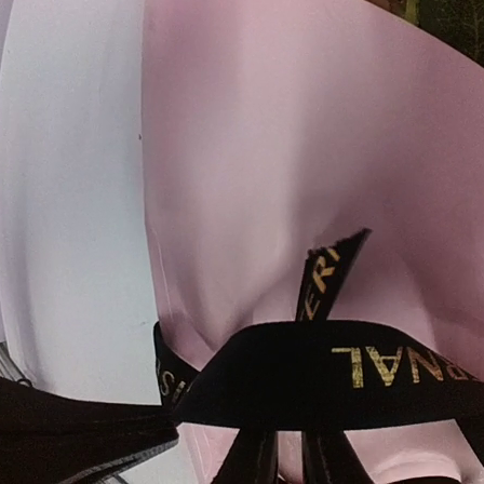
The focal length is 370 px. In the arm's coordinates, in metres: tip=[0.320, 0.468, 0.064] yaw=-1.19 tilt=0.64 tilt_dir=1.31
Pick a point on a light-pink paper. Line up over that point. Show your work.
Light-pink paper: at (307, 119)
Where the gripper would land: (369, 337)
Error right in the picture ~ -0.022 m
Error up in the picture ~ 0.086 m
Picture right, in the arm's axes = (cos(yaw), sin(yaw)) = (cos(-1.19), sin(-1.19)) = (0.372, -0.928)
Picture up, in the arm's axes = (-sin(yaw), cos(yaw)) = (0.928, 0.372)
Move = error right * picture right + error up * picture up = -0.022 * (0.372, -0.928) + 0.086 * (0.928, 0.372) = (0.072, 0.052) m
New position = tip + move = (0.320, 0.468) + (0.072, 0.052) = (0.392, 0.520) m
Distance to move = sqrt(0.072**2 + 0.052**2) = 0.089 m
Already lined up (within 0.02 m)? 0.089 >= 0.02, so no
